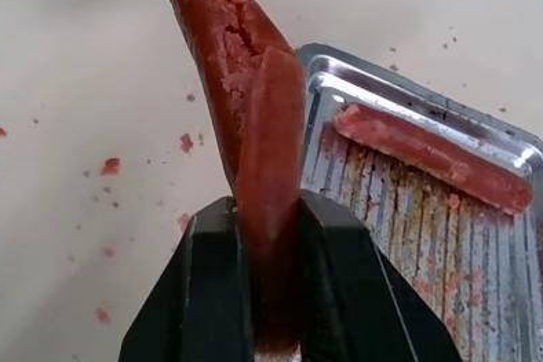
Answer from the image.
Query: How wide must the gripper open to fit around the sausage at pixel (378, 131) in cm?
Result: 1.6
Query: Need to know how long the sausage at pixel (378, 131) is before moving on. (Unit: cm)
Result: 9.1
